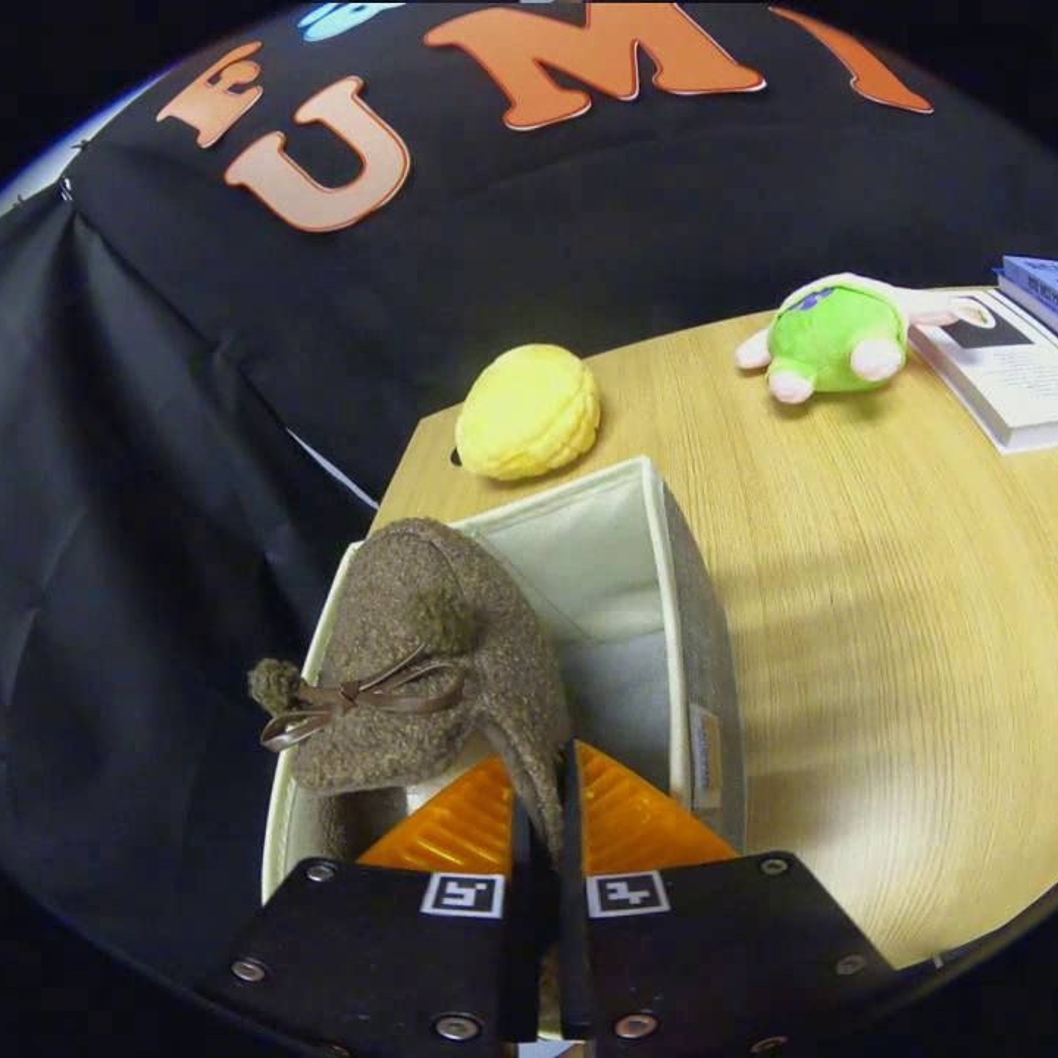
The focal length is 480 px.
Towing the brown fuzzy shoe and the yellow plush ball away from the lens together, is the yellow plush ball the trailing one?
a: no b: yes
a

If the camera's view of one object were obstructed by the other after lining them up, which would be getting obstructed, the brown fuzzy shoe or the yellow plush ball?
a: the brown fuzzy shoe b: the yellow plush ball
b

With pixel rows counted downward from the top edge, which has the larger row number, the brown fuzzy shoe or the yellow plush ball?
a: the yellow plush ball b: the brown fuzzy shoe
b

